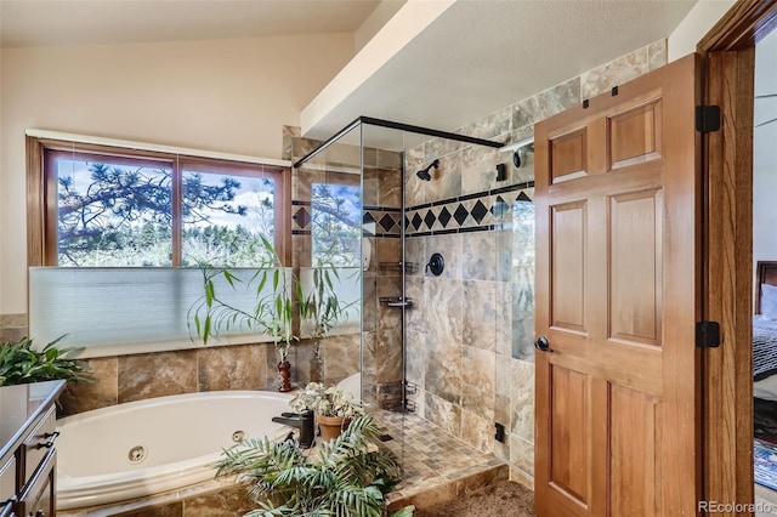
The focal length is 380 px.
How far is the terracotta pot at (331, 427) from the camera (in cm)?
198.5
